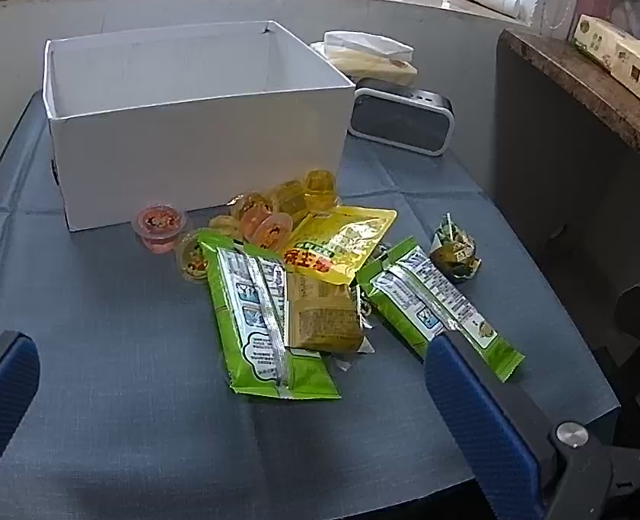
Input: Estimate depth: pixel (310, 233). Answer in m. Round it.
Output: 0.42 meters.
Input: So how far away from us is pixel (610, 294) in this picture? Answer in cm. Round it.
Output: 132 centimeters.
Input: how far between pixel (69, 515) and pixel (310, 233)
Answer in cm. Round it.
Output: 30 centimeters.
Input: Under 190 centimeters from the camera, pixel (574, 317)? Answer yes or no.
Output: Yes.
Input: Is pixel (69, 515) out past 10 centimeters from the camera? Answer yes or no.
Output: Yes.
